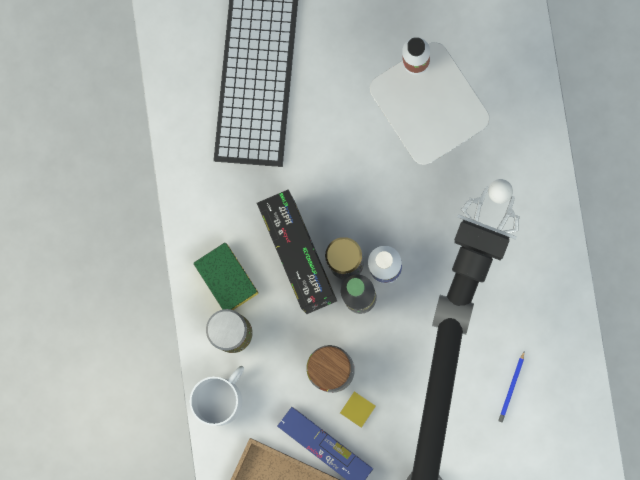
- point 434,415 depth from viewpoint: 2.8 metres
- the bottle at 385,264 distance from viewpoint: 3.0 metres
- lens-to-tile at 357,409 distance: 3.1 metres
